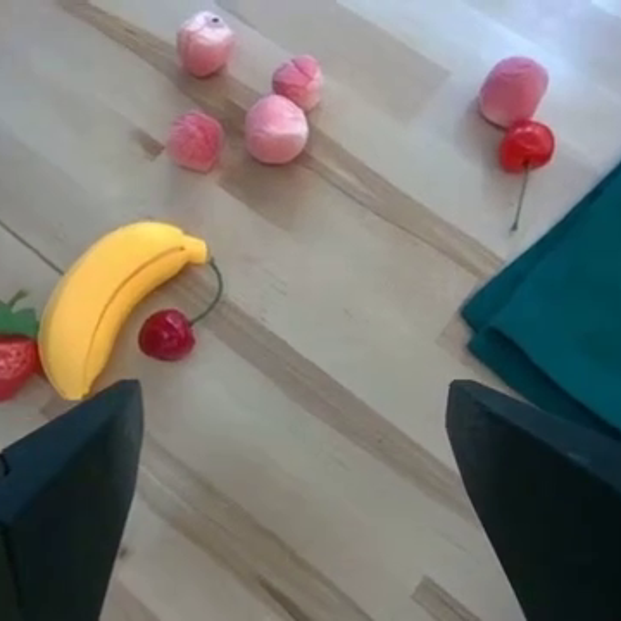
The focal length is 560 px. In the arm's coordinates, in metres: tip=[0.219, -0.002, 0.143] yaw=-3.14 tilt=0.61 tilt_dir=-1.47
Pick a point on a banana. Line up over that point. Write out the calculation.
Banana: pixel (114, 302)
Spot straight below the gripper: (305, 432)
Error right in the image ≈ -0.085 m
Error up in the image ≈ 0.056 m
Image right, in the arm's axes = (cos(yaw), sin(yaw)) = (cos(-3.14), sin(-3.14)) = (-1.000, -0.002)
Image up, in the arm's axes = (-sin(yaw), cos(yaw)) = (0.002, -1.000)
Move = error right * image right + error up * image up = -0.085 * (-1.000, -0.002) + 0.056 * (0.002, -1.000) = (0.085, -0.056) m
Goal = tip + move = (0.219, -0.002) + (0.085, -0.056) = (0.304, -0.058) m
Length of the move = sqrt(0.085^2 + (-0.056)^2) = 0.102 m
Lined up before moving (within 0.02 m)? 0.102 >= 0.02, so no
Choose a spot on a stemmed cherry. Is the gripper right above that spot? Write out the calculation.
Stemmed cherry: pixel (168, 333)
Spot straight below the gripper: (305, 432)
Error right in the image ≈ -0.062 m
Error up in the image ≈ 0.043 m
Image right, in the arm's axes = (cos(yaw), sin(yaw)) = (cos(-3.14), sin(-3.14)) = (-1.000, -0.002)
Image up, in the arm's axes = (-sin(yaw), cos(yaw)) = (0.002, -1.000)
Move = error right * image right + error up * image up = -0.062 * (-1.000, -0.002) + 0.043 * (0.002, -1.000) = (0.062, -0.043) m
Goal = tip + move = (0.219, -0.002) + (0.062, -0.043) = (0.281, -0.045) m
Length of the move = sqrt(0.062^2 + (-0.043)^2) = 0.075 m
Lined up (within 0.02 m)? 0.075 >= 0.02, so no
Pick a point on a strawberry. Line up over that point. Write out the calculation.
Strawberry: pixel (6, 352)
Spot straight below the gripper: (305, 432)
Error right in the image ≈ -0.132 m
Error up in the image ≈ 0.033 m
Image right, in the arm's axes = (cos(yaw), sin(yaw)) = (cos(-3.14), sin(-3.14)) = (-1.000, -0.002)
Image up, in the arm's axes = (-sin(yaw), cos(yaw)) = (0.002, -1.000)
Move = error right * image right + error up * image up = -0.132 * (-1.000, -0.002) + 0.033 * (0.002, -1.000) = (0.132, -0.033) m
Goal = tip + move = (0.219, -0.002) + (0.132, -0.033) = (0.351, -0.035) m
Length of the move = sqrt(0.132^2 + (-0.033)^2) = 0.136 m
Lined up before moving (within 0.02 m)? 0.136 >= 0.02, so no
